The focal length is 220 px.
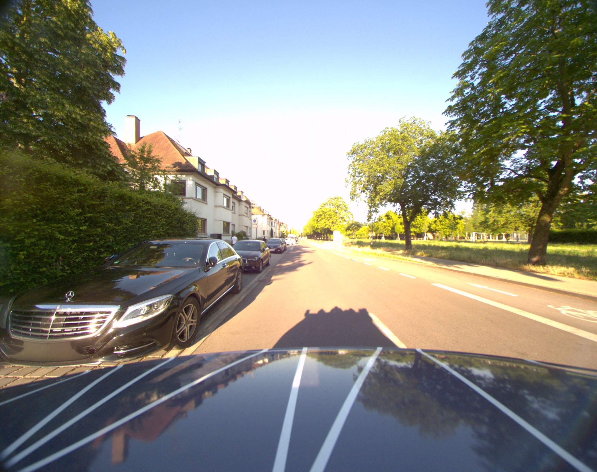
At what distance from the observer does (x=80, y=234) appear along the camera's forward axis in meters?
5.80

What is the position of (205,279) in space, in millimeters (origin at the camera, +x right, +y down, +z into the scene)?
(-1620, 761, 3938)

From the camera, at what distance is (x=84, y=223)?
6077 mm

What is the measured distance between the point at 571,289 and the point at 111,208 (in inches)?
529

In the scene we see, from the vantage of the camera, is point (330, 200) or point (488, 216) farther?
point (330, 200)

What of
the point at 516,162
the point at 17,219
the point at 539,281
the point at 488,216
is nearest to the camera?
the point at 17,219

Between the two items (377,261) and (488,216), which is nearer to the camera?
(377,261)

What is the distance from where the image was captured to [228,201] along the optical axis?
26.8m

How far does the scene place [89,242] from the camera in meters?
6.29

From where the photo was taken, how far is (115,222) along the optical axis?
7130 millimetres

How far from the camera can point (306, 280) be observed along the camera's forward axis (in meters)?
8.42

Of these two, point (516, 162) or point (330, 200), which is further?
point (330, 200)

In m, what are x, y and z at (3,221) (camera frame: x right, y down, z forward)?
(-5.63, -0.28, 4.42)

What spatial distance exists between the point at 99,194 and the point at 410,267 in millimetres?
12332

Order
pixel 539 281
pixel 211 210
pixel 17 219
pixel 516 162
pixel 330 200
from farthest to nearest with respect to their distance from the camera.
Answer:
pixel 330 200 → pixel 211 210 → pixel 516 162 → pixel 539 281 → pixel 17 219

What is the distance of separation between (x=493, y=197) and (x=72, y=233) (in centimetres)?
1336

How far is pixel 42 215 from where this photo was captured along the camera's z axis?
5.09m

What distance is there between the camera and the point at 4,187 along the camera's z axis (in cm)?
434

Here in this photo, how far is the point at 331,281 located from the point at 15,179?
324 inches

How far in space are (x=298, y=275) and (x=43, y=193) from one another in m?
7.71

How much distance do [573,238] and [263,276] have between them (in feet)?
153

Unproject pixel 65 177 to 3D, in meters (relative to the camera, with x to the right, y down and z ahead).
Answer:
(-5.92, -1.50, 5.82)

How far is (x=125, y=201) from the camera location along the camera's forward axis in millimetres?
7541
